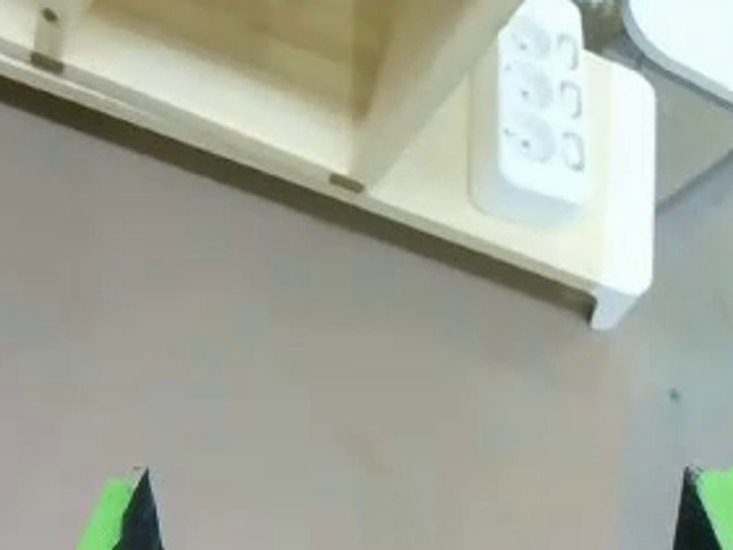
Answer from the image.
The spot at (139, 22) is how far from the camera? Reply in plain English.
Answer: That's 53.8 cm.
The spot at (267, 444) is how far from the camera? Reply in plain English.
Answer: That's 54.2 cm.
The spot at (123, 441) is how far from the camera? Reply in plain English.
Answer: That's 51.1 cm.
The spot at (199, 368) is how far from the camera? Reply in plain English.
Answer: That's 54.5 cm.
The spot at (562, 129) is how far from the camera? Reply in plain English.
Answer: That's 59.9 cm.
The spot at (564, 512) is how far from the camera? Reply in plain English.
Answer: That's 59.4 cm.
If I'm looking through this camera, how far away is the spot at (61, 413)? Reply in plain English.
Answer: It's 50.4 cm away.
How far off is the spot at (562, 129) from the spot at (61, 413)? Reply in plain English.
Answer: Estimated: 35.7 cm.
